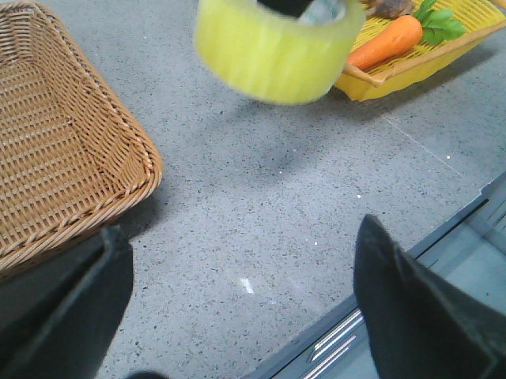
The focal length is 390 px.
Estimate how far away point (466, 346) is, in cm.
6.7
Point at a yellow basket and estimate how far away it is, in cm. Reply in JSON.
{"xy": [482, 19], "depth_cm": 51.5}
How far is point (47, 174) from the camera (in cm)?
36.2
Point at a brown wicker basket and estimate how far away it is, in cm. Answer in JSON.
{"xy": [80, 162], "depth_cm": 37.2}
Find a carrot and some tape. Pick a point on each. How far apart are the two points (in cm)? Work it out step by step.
Carrot: at (399, 37), depth: about 47.5 cm
Tape: at (280, 59), depth: about 23.4 cm
Gap in the image plane: about 18.8 cm
Depth gap = 47.5 - 23.4 = 24.1 cm
Total distance = sqrt(gap in the image plane^2 + depth gap^2) = sqrt(18.8^2 + 24.1^2) = 30.6 cm
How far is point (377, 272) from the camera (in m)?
0.100
